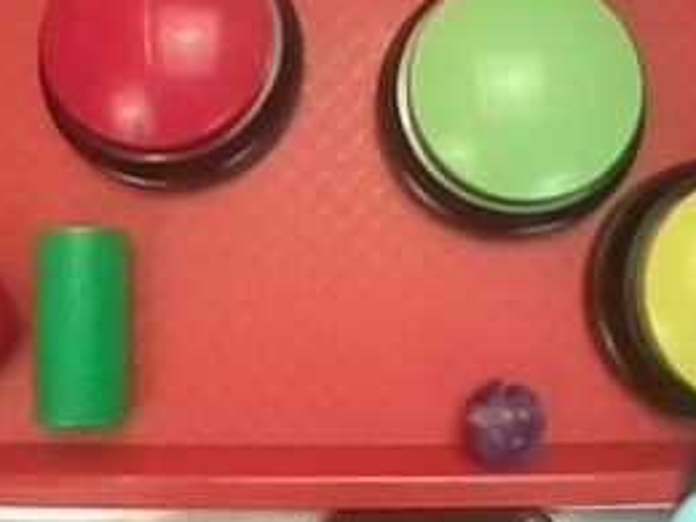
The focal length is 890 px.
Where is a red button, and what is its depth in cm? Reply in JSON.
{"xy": [161, 41], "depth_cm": 26.1}
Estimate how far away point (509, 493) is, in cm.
27.4
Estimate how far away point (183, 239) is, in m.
0.291
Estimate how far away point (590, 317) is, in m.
0.291
